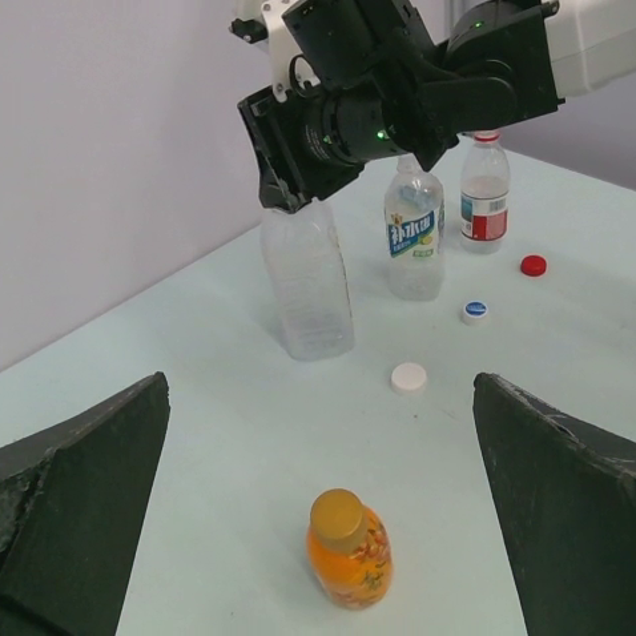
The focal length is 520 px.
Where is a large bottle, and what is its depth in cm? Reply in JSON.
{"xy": [300, 242], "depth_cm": 52.4}
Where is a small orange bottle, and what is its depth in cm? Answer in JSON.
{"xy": [346, 535], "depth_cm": 36.1}
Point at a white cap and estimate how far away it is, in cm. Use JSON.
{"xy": [409, 379], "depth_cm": 58.8}
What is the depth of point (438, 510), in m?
0.483
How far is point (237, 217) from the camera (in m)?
0.852
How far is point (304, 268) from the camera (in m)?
0.544
